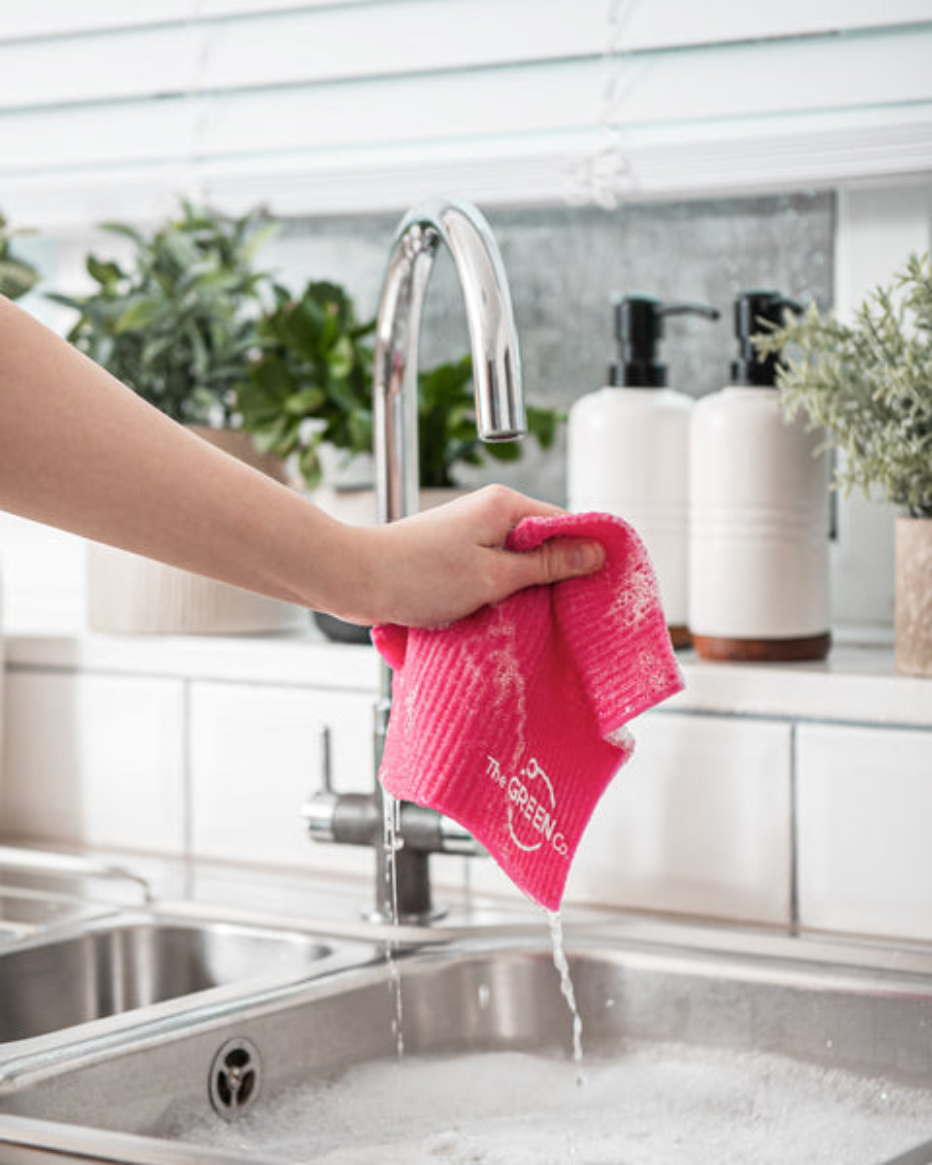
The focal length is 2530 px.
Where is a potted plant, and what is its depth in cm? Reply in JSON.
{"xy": [187, 381], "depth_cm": 155.7}
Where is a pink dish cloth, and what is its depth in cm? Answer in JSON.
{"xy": [529, 701], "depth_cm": 109.9}
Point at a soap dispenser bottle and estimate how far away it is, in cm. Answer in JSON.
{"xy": [756, 513], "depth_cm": 136.2}
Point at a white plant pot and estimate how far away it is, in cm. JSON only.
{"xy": [181, 591], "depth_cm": 153.4}
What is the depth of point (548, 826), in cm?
110.8
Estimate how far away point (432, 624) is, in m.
1.09
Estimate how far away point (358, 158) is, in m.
1.59
